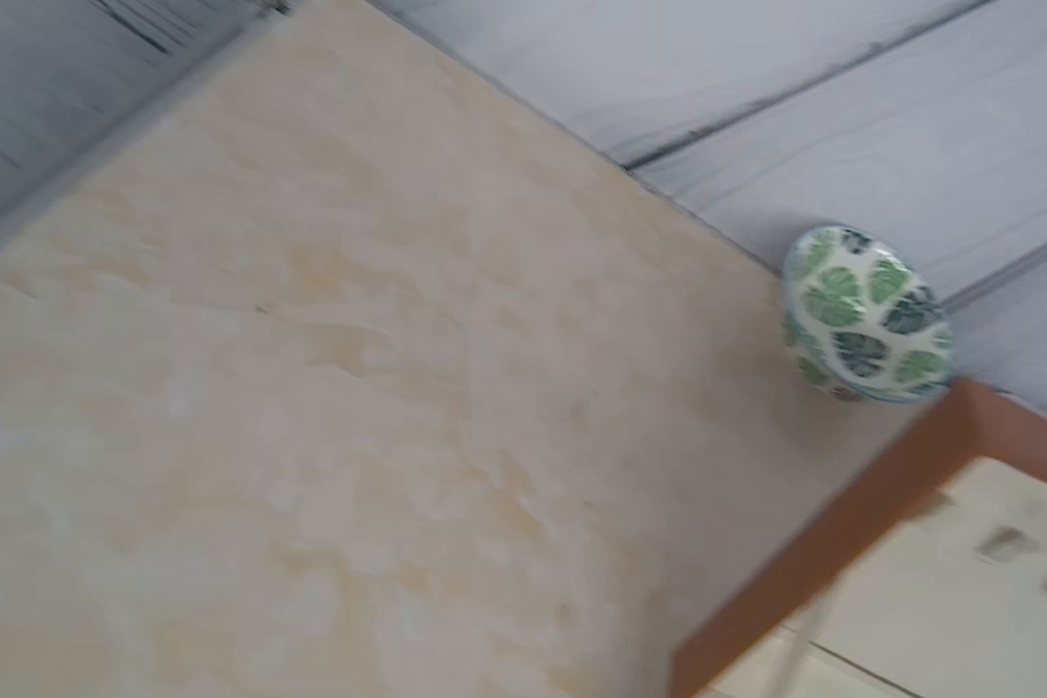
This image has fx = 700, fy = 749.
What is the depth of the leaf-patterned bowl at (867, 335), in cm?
43.8
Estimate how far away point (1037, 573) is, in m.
0.194
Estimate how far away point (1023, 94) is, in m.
0.386
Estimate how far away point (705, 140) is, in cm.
44.6
